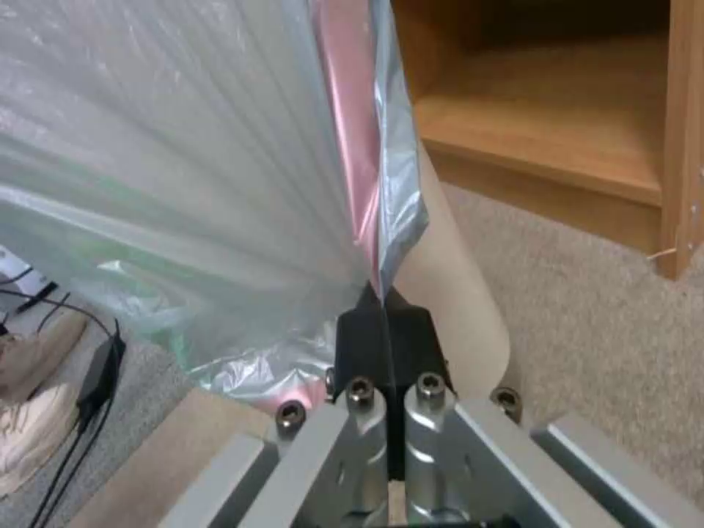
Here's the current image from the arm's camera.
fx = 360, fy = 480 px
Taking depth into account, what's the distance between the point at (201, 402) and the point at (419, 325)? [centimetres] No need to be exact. 52 cm
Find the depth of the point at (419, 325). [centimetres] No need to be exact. 12 cm
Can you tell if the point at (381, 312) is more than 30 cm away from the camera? no
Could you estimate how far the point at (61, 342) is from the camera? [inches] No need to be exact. 38 in
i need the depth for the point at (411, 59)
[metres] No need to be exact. 0.59 m
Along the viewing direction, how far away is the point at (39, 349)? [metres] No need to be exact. 0.92 m
